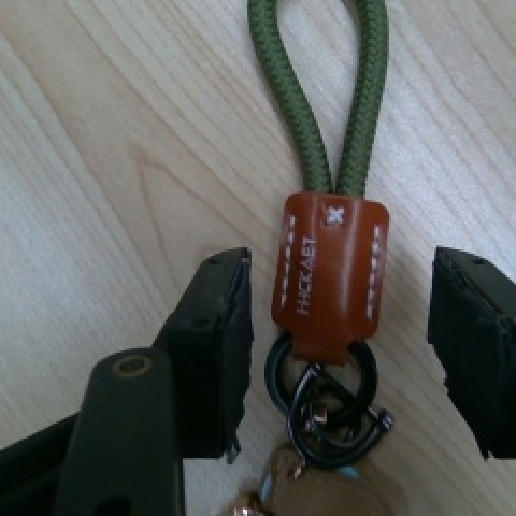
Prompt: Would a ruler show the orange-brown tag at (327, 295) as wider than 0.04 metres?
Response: No.

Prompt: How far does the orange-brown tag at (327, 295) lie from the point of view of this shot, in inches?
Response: 4 inches.

